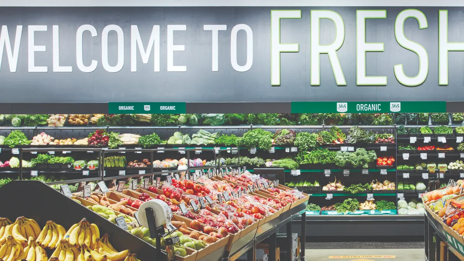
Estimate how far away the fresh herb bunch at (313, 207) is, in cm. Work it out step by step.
Opposite edges: (306, 207), (320, 208)
Actual size ~ 27.8 cm
Size in the image = sqrt((320 - 306)**2 + (208 - 207)**2) = 14 px
Focal length ~ 400 px
Depth = focal length * actual size / size in the image = 400 * 27.8 / 14 = 794.3 cm
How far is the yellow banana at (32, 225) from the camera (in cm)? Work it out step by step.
Opposite edges: (24, 216), (36, 238)
Actual size ~ 17.9 cm
Size in the image = sqrt((36 - 24)**2 + (238 - 216)**2) = 25 px
Depth = focal length * actual size / size in the image = 400 * 17.9 / 25 = 286.4 cm
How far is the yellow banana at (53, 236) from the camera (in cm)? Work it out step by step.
Opposite edges: (55, 223), (51, 249)
Actual size ~ 17.9 cm
Size in the image = sqrt((55 - 51)**2 + (249 - 223)**2) = 26 px
Depth = focal length * actual size / size in the image = 400 * 17.9 / 26 = 275.4 cm
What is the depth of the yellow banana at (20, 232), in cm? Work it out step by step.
Opposite edges: (17, 219), (23, 243)
Actual size ~ 16.4 cm
Size in the image = sqrt((23 - 17)**2 + (243 - 219)**2) = 25 px
Depth = focal length * actual size / size in the image = 400 * 16.4 / 25 = 262.4 cm
